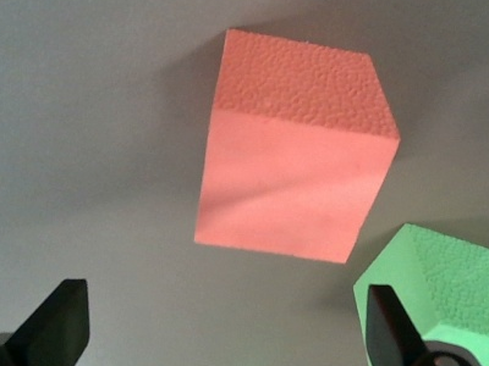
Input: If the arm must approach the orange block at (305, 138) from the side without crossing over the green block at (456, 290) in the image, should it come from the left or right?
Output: left
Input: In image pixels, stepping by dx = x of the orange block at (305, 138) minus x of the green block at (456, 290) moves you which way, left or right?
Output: left
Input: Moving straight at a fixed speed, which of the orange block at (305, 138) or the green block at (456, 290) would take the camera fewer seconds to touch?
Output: the orange block
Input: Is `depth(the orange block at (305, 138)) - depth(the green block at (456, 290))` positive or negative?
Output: negative
